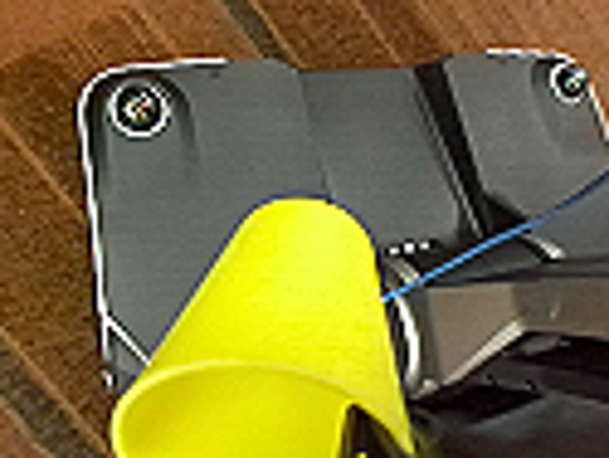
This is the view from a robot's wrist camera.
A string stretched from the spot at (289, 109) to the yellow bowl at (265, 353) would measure 16.7 inches.
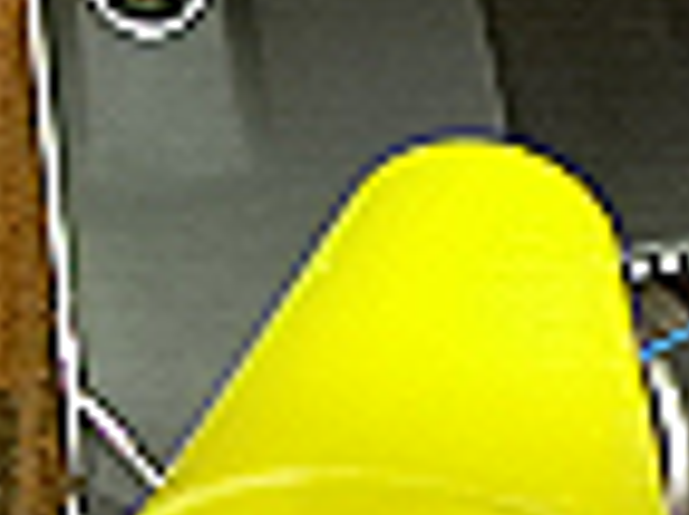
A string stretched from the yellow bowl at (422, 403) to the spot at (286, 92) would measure 15.8 inches.
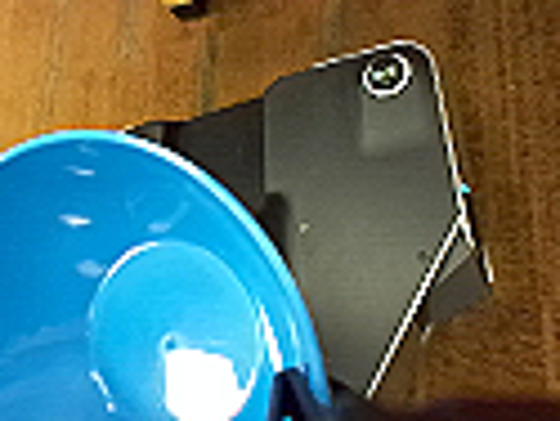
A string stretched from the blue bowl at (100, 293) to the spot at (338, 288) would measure 12.4 inches.
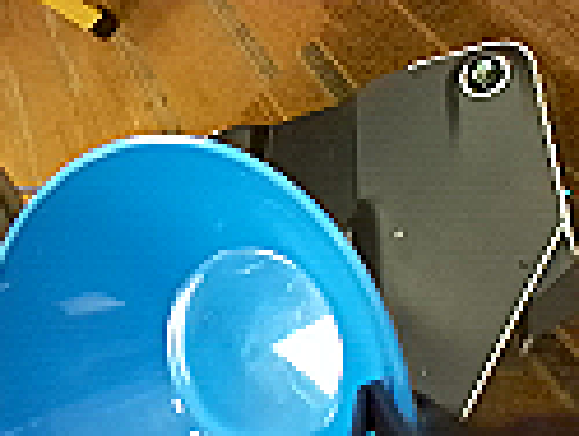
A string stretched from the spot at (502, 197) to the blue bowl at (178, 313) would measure 15.0 inches.
